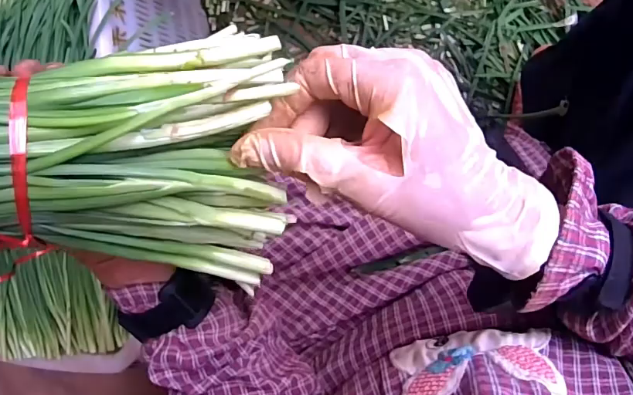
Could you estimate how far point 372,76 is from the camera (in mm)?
191

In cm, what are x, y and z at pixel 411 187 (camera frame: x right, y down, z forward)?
(4.0, -0.4, 19.6)

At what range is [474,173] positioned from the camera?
19.6 centimetres

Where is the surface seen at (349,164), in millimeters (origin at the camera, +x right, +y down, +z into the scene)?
(14, -14, 199)

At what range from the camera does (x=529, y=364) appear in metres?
0.232

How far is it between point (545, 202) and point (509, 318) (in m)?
0.152

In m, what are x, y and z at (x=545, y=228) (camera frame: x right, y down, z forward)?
(0.106, 0.015, 0.200)

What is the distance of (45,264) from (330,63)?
1.630 feet

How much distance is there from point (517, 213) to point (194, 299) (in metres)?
0.207

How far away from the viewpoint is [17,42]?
543 millimetres

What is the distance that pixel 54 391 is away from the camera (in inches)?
41.95

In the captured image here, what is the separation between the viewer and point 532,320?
327mm

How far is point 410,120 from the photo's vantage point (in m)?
0.189

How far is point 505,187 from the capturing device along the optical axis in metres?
0.205

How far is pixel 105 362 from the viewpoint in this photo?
527 mm
